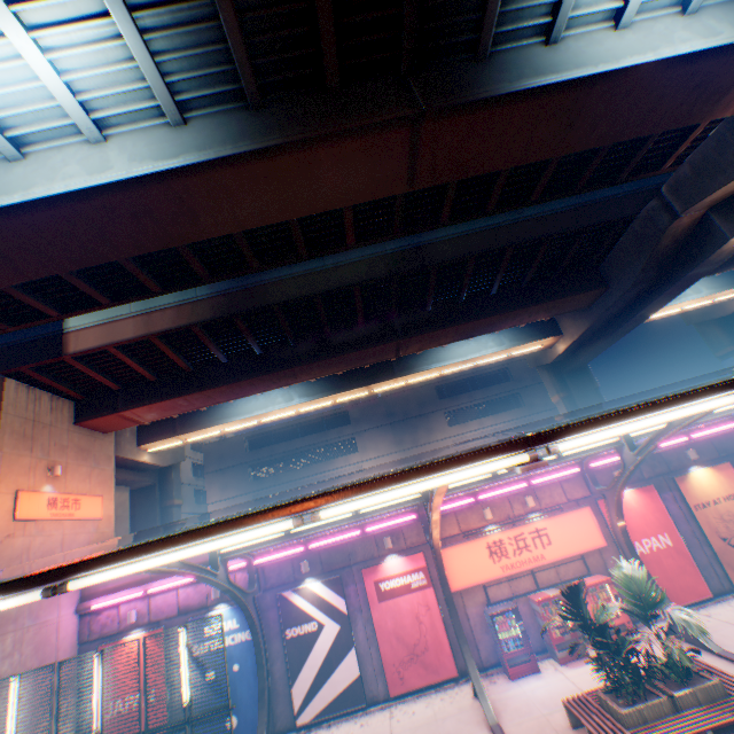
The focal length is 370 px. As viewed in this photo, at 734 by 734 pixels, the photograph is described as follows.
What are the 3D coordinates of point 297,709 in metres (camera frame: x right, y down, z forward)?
(-2.56, 12.61, 13.52)

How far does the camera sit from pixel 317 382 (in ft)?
76.9

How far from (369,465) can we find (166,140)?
32880 millimetres

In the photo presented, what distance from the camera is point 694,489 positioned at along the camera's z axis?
51.5 feet

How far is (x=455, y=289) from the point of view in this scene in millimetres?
18391

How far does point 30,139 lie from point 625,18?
13630 millimetres

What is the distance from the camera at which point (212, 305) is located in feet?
50.8

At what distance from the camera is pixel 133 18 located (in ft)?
21.0

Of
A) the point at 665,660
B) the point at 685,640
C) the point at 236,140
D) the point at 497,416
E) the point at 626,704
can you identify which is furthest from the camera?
the point at 497,416

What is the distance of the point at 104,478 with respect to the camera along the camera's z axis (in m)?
18.4

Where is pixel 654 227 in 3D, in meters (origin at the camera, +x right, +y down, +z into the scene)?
(12.23, -5.93, 15.62)

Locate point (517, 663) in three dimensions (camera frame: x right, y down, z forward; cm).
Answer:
(535, 1051, 1302)

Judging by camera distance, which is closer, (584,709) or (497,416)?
(584,709)

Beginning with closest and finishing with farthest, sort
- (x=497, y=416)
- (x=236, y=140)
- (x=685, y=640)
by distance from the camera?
(x=236, y=140) → (x=685, y=640) → (x=497, y=416)

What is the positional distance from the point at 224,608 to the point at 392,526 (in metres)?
7.57

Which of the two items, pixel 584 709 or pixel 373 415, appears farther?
pixel 373 415

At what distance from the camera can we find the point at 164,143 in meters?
7.94

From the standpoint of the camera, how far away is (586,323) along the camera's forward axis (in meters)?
21.4

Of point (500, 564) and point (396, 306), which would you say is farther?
point (396, 306)

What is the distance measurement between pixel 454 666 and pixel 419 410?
85.5 feet

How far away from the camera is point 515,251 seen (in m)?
16.9

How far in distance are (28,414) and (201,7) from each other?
16145 mm

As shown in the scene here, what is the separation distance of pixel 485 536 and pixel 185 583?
41.6ft
